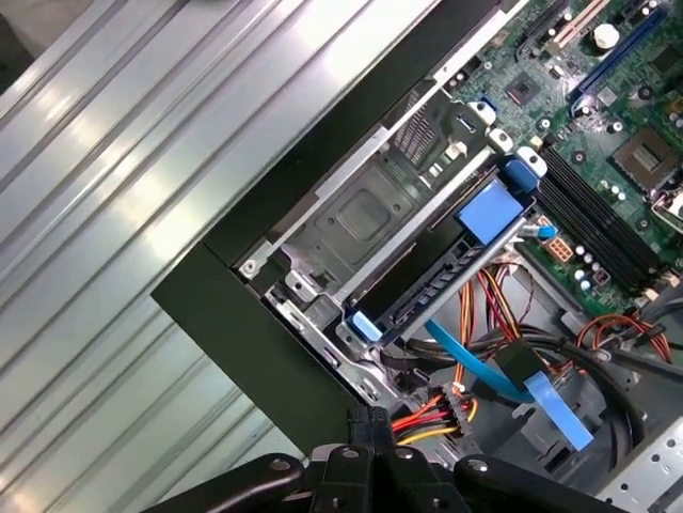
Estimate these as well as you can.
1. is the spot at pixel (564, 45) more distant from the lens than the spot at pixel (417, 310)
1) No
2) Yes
2
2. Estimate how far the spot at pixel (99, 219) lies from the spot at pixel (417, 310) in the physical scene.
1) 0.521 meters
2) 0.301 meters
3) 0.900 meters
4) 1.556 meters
2
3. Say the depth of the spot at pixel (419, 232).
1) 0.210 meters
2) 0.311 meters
1
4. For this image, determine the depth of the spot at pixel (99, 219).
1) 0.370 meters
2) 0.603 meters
1
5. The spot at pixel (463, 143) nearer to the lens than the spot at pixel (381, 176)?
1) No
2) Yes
2
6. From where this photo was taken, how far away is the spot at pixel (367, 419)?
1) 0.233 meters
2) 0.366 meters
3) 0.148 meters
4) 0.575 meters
3
